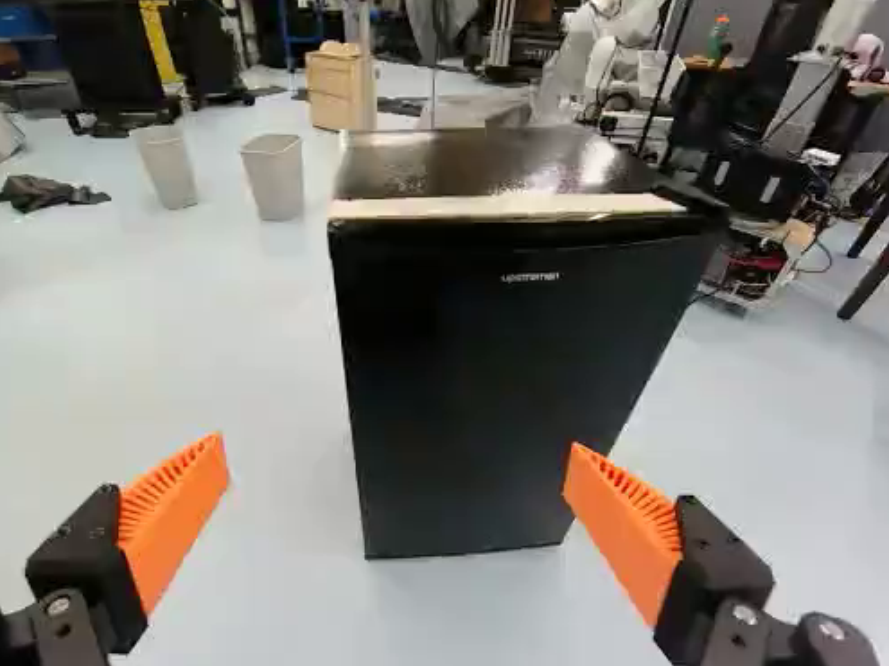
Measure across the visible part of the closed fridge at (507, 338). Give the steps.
Physical size ≈ 45.4 cm
Endpoints: (342, 348), (676, 329)
Size in the image = √((676 − 342)² + (348 − 329)²) = 335 px
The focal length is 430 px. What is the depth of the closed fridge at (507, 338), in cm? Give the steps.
Depth = focal length × physical size / size in the image = 430 × 45.4 / 335 = 58.3 cm
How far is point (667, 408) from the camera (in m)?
1.327
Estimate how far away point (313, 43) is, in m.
6.185
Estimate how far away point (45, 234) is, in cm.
220.9
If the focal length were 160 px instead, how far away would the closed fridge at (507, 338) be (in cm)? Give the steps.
Depth = focal length × physical size / size in the image = 160 × 45.4 / 335 = 21.7 cm
